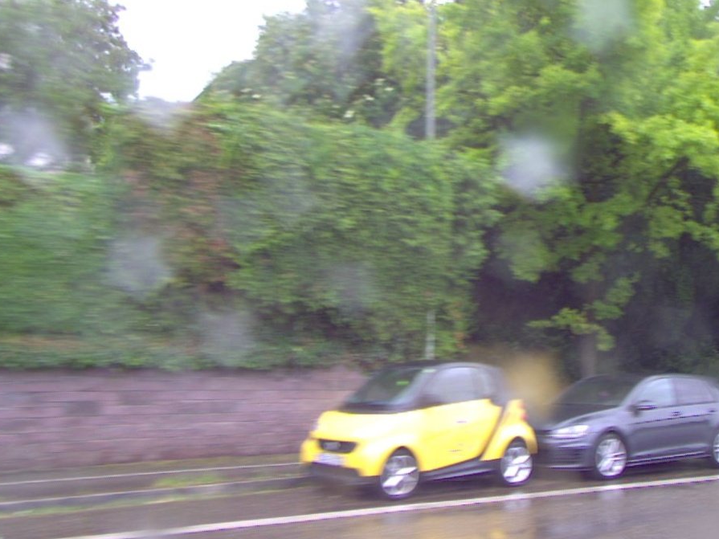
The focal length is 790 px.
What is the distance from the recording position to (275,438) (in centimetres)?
1232

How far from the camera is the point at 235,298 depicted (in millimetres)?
11793

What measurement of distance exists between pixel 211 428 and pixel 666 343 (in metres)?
15.4

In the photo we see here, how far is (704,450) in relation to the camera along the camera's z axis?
1170cm

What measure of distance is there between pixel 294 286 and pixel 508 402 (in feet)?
13.1

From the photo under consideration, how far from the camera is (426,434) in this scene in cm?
890

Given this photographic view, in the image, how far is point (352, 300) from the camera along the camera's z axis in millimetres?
12885

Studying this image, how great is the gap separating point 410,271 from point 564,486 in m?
4.78

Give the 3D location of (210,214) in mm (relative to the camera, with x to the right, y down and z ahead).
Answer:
(-2054, -722, 11274)

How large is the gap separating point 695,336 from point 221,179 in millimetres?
16438

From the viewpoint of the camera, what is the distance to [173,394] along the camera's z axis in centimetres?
1147

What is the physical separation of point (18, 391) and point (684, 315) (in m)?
20.6

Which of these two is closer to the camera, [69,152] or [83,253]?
[83,253]

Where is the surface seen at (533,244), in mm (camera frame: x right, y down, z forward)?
(3632, -499, 16412)

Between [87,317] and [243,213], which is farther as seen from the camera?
[243,213]

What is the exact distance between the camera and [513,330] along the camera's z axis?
22.2m

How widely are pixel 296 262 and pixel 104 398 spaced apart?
10.8 feet

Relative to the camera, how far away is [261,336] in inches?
480

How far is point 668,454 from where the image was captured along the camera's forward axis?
1242cm

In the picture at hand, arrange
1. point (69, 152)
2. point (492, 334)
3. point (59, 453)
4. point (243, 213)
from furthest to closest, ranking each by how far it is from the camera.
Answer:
point (492, 334) > point (69, 152) > point (243, 213) > point (59, 453)

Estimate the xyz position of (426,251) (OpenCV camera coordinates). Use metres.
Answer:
(1.13, -0.29, 13.40)

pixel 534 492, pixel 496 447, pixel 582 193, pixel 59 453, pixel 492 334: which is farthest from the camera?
pixel 492 334
